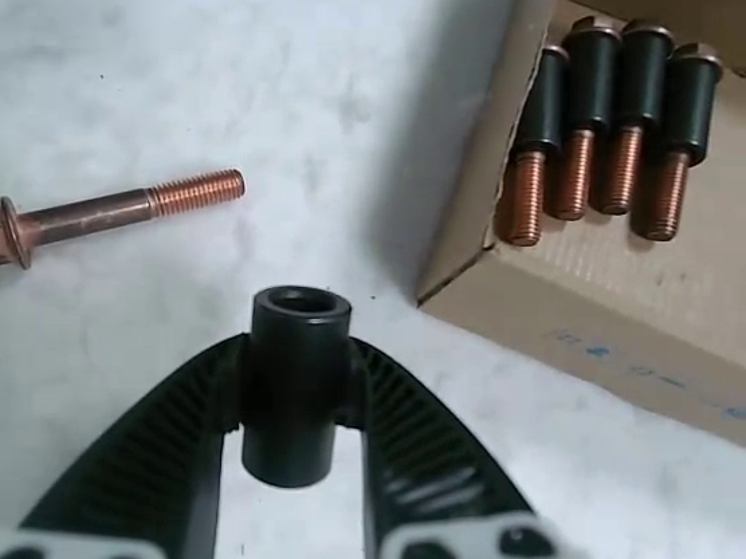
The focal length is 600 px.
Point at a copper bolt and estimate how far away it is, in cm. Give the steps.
Pixel: (572, 193)
Edges: (566, 218), (581, 128)
Size in pixels = sqrt((581 - 566)**2 + (218 - 128)**2) = 91 px
Real size ~ 3.0 cm
Distance = focal length * real size / size in pixels = 600 * 3.0 / 91 = 19.8 cm
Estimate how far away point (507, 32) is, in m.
0.231
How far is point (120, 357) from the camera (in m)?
0.174
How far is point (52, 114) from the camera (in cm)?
20.0
